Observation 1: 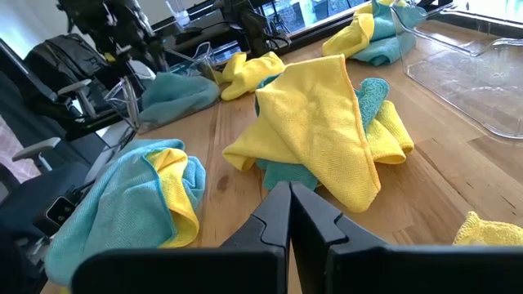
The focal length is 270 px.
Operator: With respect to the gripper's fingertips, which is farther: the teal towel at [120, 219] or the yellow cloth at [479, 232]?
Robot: The teal towel.
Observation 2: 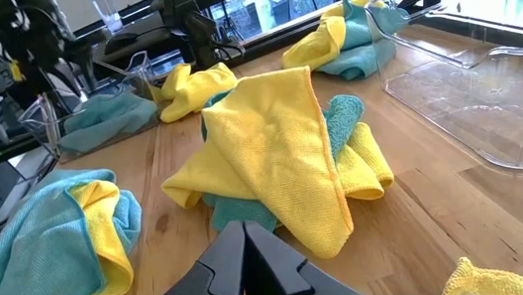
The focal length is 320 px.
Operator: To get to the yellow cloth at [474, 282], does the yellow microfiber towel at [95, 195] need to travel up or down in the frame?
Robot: Down.
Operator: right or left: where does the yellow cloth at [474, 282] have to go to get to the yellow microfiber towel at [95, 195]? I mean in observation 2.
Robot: Left.
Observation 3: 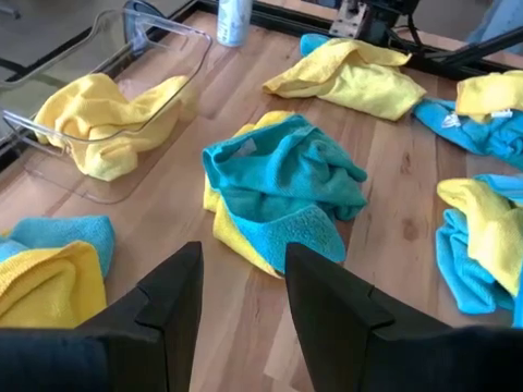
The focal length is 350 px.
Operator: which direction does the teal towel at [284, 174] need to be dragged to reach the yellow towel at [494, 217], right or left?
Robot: Right.
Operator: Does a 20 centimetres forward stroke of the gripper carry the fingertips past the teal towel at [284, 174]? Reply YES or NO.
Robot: NO.
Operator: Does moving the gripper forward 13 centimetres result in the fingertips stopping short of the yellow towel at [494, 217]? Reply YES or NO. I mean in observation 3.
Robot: YES.
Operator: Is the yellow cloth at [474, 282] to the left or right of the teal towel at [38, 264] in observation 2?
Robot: Right.
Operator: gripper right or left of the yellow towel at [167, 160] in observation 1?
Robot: Right.
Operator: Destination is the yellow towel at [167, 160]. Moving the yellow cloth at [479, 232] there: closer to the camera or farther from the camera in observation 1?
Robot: Farther.
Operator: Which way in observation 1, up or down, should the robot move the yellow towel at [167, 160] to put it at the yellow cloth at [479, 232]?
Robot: Down.
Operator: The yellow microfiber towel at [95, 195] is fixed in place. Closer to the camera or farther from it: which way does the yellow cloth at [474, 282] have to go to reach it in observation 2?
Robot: Farther.
